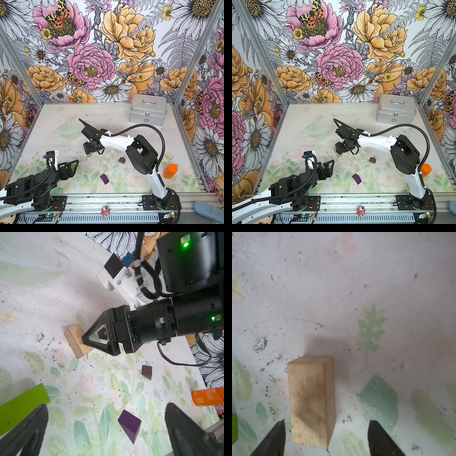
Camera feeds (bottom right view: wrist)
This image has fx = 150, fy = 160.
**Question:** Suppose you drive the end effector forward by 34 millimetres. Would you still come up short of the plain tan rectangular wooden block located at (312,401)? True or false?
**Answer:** false

